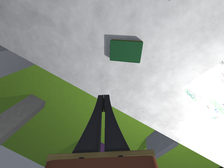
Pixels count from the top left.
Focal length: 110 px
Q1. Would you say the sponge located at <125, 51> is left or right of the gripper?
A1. Right, as far as I can tell.

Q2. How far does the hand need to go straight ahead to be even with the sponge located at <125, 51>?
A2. Approx. 25.6 cm.

